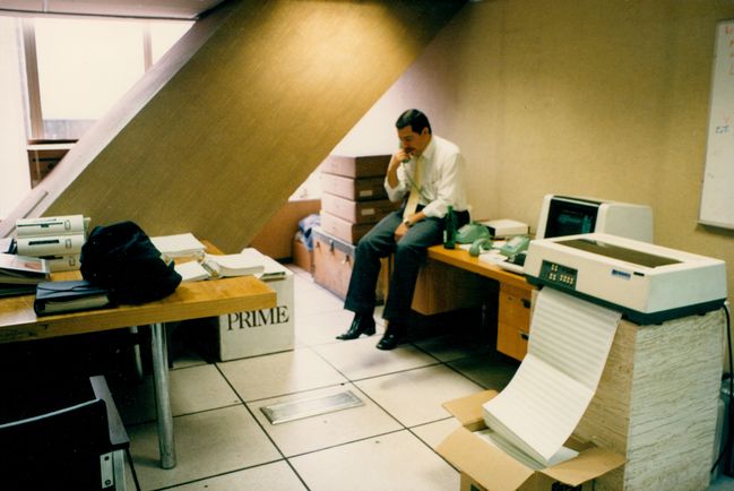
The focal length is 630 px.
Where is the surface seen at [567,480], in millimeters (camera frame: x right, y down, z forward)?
(680, 797, 2139)

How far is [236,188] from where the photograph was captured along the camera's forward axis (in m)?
3.86

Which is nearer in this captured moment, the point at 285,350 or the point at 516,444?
the point at 516,444

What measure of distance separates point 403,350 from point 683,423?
6.25 feet

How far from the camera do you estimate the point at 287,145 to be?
3.90 m

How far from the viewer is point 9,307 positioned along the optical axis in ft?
8.01

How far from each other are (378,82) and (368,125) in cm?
173

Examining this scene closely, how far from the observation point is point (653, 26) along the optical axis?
3.23 metres

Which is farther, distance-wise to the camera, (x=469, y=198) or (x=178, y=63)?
(x=469, y=198)

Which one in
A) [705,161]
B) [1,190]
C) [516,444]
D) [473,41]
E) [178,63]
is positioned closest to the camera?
[516,444]

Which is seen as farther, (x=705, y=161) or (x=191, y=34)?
(x=191, y=34)

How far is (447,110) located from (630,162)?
5.64 ft

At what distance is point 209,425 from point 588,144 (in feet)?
8.54

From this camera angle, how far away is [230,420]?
10.3 ft

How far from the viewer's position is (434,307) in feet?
13.1

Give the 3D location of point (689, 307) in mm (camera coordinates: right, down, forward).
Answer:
(1178, 225, 2301)

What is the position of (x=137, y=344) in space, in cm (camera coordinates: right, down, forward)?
(-120, 52, 329)

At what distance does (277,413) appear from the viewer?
3.21 metres

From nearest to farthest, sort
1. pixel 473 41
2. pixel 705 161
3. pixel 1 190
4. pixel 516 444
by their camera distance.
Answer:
pixel 516 444 → pixel 705 161 → pixel 473 41 → pixel 1 190

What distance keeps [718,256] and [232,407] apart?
2.53m

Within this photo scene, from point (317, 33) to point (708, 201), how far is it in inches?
93.2

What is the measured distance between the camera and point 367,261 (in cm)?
395

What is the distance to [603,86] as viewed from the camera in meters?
3.54
